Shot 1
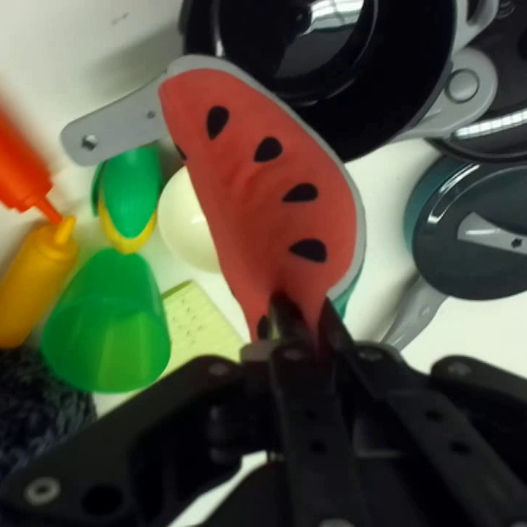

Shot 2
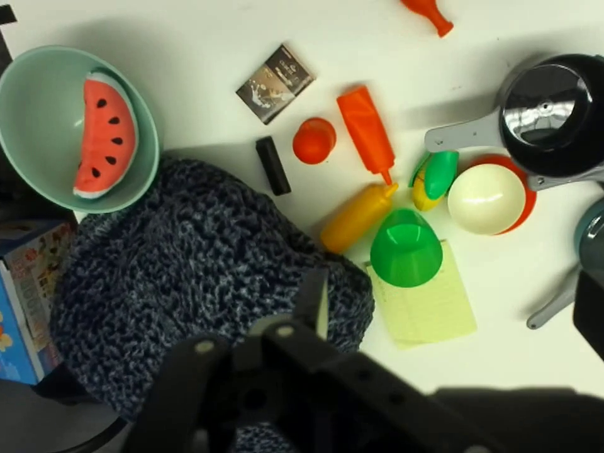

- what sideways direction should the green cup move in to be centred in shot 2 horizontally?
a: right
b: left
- b
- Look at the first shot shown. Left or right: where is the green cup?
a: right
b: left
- b
